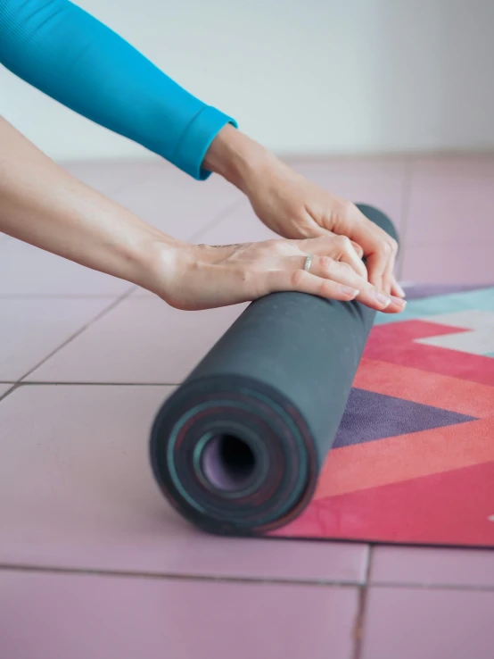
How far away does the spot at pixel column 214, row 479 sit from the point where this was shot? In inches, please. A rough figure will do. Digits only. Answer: 34
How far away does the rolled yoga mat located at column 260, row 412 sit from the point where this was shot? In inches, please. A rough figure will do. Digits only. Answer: 33
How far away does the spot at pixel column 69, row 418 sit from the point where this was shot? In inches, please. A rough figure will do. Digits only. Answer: 41
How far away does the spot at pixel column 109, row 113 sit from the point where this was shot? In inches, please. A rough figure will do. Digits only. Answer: 46
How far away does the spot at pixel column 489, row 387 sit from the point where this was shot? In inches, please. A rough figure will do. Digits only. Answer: 41
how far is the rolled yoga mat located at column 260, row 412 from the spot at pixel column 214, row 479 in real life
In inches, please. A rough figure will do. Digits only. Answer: 3
